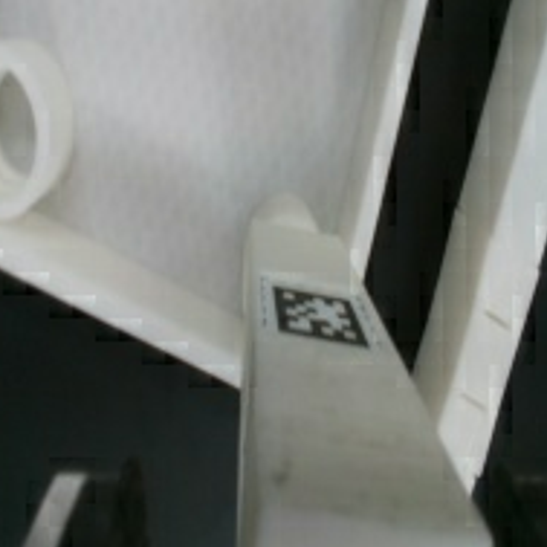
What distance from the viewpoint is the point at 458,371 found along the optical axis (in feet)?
0.58

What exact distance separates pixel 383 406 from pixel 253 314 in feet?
0.11

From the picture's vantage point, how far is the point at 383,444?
0.232 ft

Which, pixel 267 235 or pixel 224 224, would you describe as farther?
pixel 224 224

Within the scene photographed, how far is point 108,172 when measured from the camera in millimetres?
182

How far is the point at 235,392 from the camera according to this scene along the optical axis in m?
0.20

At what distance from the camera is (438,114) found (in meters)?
0.19

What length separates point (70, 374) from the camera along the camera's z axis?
196mm

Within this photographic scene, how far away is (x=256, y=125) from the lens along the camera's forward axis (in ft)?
0.60

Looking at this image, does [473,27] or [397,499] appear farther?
[473,27]

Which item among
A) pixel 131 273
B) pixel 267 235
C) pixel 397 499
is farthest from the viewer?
pixel 131 273

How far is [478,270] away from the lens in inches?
6.84

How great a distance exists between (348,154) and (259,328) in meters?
0.10

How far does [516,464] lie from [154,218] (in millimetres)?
178

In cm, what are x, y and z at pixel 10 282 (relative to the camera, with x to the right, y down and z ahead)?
(-10.6, 0.2, 18.9)

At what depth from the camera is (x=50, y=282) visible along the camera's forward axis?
0.518ft

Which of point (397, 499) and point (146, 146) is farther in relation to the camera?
point (146, 146)

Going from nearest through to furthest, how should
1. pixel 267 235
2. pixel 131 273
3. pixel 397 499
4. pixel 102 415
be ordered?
pixel 397 499, pixel 267 235, pixel 131 273, pixel 102 415

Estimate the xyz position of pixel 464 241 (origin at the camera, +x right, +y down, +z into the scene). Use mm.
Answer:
(78, -7, 186)

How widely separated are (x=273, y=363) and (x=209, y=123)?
109 millimetres

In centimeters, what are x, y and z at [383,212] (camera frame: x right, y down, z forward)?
(4.7, -1.5, 19.4)

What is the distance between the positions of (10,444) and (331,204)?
0.15 m

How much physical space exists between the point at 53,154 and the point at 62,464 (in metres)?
0.08
